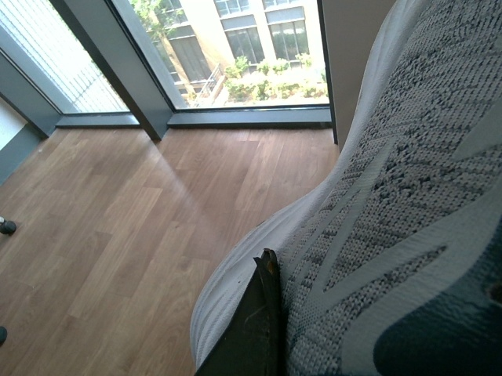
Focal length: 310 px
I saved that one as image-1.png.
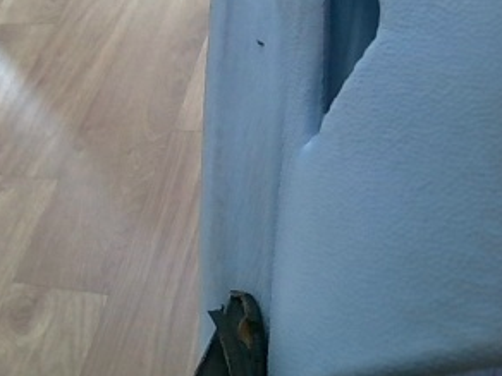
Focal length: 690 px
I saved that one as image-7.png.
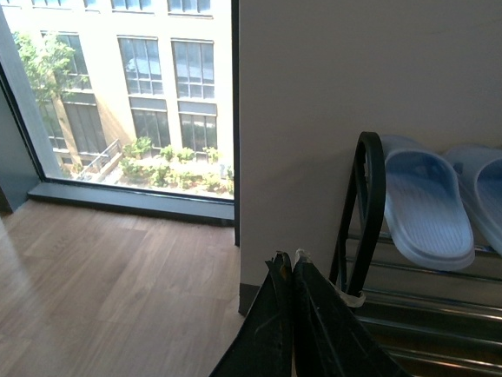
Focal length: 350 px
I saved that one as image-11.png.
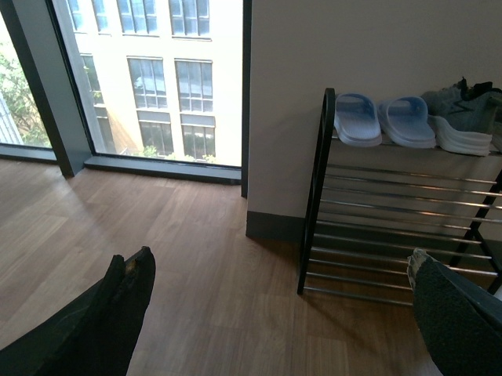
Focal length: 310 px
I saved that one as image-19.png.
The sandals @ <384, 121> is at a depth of 69.4 cm.
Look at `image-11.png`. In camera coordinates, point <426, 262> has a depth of 33.5 cm.
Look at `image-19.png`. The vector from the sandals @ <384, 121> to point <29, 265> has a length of 112.5 cm.
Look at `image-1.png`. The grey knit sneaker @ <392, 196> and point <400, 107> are 3.4 cm apart.
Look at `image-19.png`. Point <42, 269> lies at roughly 98.6 cm from the camera.
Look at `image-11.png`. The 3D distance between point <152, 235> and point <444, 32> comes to 96.8 cm.
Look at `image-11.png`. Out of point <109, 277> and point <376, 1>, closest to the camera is point <376, 1>.
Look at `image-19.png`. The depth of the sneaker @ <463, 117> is 62.7 cm.
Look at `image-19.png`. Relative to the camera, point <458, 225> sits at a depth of 90.8 cm.
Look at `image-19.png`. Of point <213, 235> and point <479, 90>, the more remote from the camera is point <213, 235>.
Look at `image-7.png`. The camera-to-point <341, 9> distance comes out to 8.5 cm.
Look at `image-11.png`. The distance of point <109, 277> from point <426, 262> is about 88.8 cm.
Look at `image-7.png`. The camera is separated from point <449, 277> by 6.5 cm.
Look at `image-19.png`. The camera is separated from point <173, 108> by 139.9 cm.
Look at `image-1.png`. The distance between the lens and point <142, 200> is 118.8 cm.
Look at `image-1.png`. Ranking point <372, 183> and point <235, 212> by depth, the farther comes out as point <235, 212>.
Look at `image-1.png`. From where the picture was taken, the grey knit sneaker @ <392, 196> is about 6.9 cm away.
